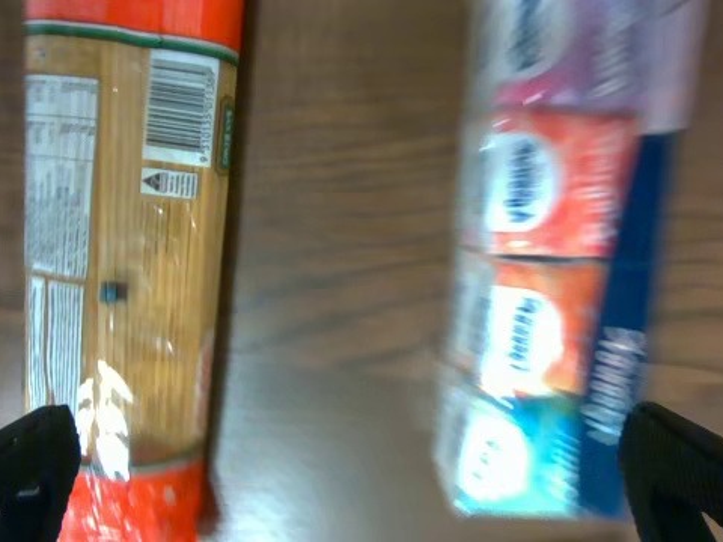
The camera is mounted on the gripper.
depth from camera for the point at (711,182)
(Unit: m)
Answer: 0.234
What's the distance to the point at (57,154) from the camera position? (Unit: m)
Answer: 0.194
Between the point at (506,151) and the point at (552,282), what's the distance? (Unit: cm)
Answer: 5.0
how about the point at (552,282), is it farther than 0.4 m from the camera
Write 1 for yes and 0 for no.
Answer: 0
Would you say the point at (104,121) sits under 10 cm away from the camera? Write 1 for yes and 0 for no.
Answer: 0
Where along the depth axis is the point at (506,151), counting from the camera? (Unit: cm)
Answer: 17.6
